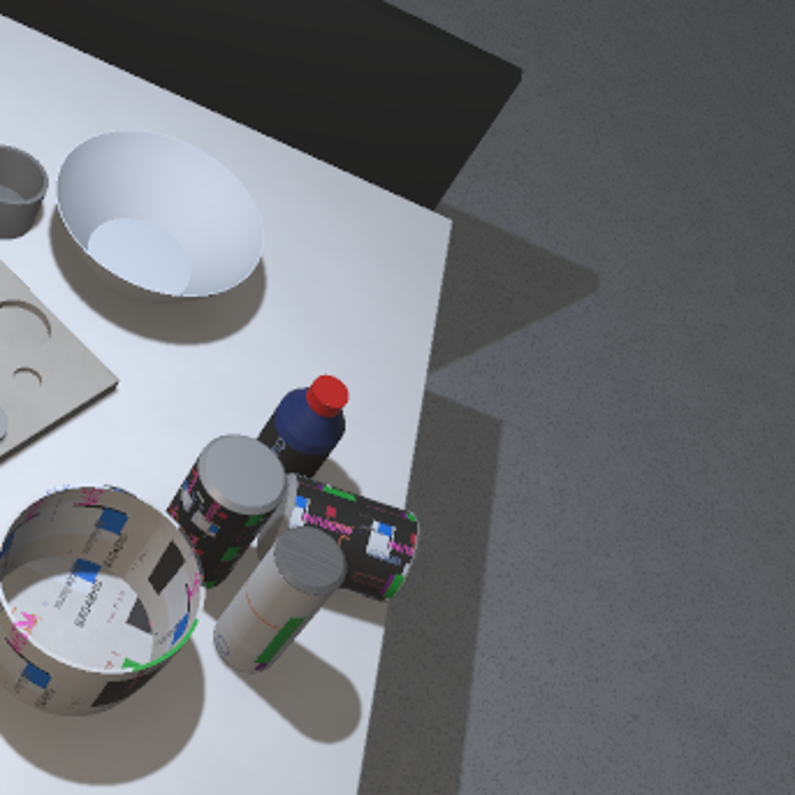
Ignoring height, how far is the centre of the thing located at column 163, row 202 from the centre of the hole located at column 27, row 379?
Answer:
0.180 m
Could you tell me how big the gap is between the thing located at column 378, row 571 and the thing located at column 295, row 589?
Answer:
0.027 m
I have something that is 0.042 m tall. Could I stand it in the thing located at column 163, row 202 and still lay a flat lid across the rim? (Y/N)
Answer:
Y
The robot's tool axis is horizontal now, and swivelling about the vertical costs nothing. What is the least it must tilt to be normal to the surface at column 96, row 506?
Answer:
3 deg
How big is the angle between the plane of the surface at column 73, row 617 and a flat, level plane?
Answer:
0 deg
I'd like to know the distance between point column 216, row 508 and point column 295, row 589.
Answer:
0.083 m
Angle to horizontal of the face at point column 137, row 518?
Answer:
87 deg
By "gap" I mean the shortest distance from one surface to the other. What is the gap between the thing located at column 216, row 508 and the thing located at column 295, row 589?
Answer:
0.021 m
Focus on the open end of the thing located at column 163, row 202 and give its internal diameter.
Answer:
0.175 m
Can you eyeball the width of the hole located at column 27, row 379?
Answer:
0.022 m
